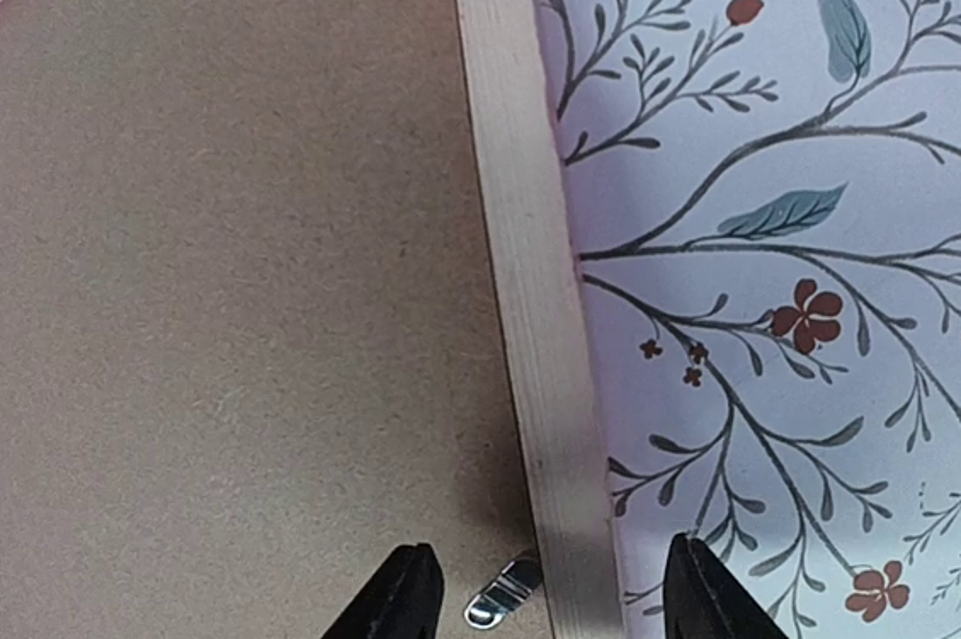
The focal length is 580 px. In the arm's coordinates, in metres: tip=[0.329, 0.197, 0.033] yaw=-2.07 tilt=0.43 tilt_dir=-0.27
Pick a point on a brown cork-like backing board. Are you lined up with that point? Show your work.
Brown cork-like backing board: at (252, 395)
Going straight down, the gripper lands at: (554, 540)
Error right in the picture: about -0.067 m
Error up in the picture: about 0.027 m
Picture right, in the arm's axes = (cos(yaw), sin(yaw)) = (cos(-2.07), sin(-2.07)) = (-0.479, -0.878)
Picture up, in the arm's axes = (-sin(yaw), cos(yaw)) = (0.878, -0.479)
Move = error right * picture right + error up * picture up = -0.067 * (-0.479, -0.878) + 0.027 * (0.878, -0.479) = (0.056, 0.046) m
New position = tip + move = (0.329, 0.197) + (0.056, 0.046) = (0.385, 0.243) m
Length of the move = sqrt(0.056^2 + 0.046^2) = 0.072 m
Lined up (within 0.02 m)? 0.072 >= 0.02, so no
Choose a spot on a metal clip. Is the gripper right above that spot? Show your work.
Metal clip: at (516, 583)
Going straight down, the gripper lands at: (554, 540)
Error right in the picture: about -0.010 m
Error up in the picture: about -0.013 m
Picture right, in the arm's axes = (cos(yaw), sin(yaw)) = (cos(-2.07), sin(-2.07)) = (-0.479, -0.878)
Picture up, in the arm's axes = (-sin(yaw), cos(yaw)) = (0.878, -0.479)
Move = error right * picture right + error up * picture up = -0.010 * (-0.479, -0.878) + (-0.013) * (0.878, -0.479) = (-0.007, 0.015) m
New position = tip + move = (0.329, 0.197) + (-0.007, 0.015) = (0.322, 0.212) m
Length of the move = sqrt((-0.007)^2 + 0.015^2) = 0.017 m
Lined up (within 0.02 m)? 0.017 < 0.02, so yes
